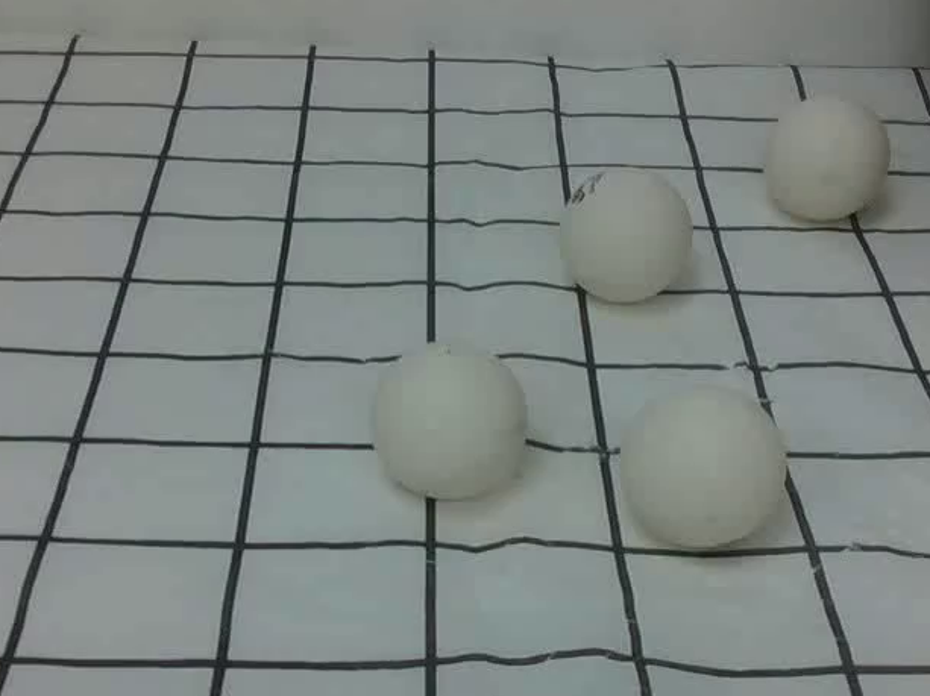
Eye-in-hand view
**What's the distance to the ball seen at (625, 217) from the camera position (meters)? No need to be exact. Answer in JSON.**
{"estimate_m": 0.40}

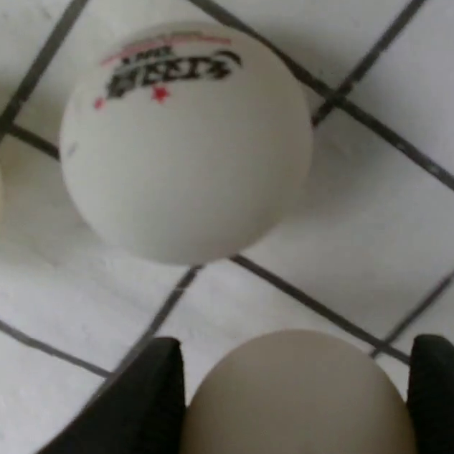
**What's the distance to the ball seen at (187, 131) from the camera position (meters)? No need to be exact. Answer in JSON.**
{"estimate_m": 0.09}

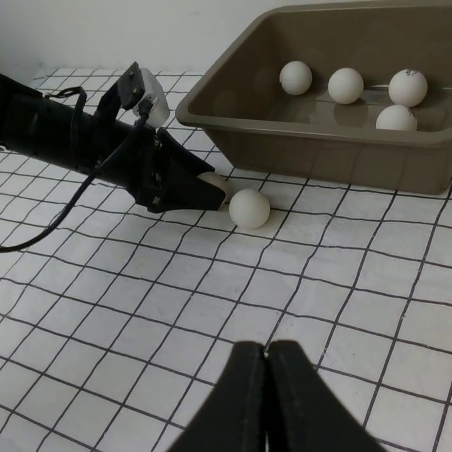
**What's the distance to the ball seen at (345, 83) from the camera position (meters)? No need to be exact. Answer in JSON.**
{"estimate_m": 0.67}

